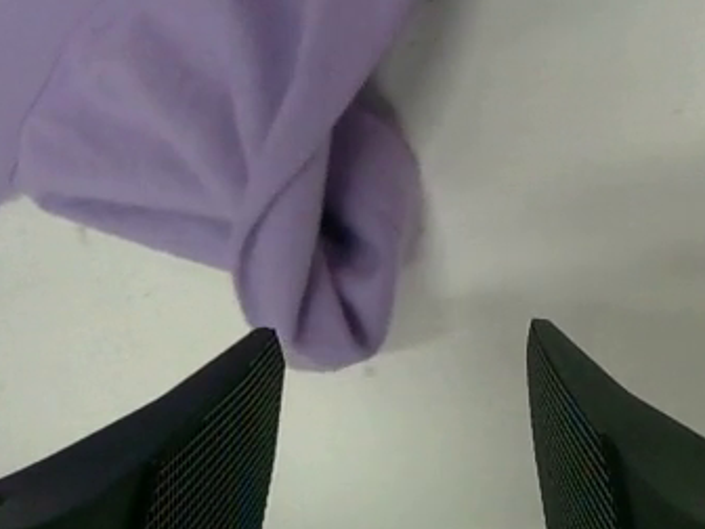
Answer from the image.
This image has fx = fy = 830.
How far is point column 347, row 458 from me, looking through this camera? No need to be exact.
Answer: 10in
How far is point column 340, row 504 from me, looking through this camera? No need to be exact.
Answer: 11in
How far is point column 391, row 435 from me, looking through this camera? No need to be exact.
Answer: 10in
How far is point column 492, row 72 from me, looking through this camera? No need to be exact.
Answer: 8in
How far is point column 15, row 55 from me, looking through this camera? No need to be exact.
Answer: 11in
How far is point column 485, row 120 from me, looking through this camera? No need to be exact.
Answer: 8in
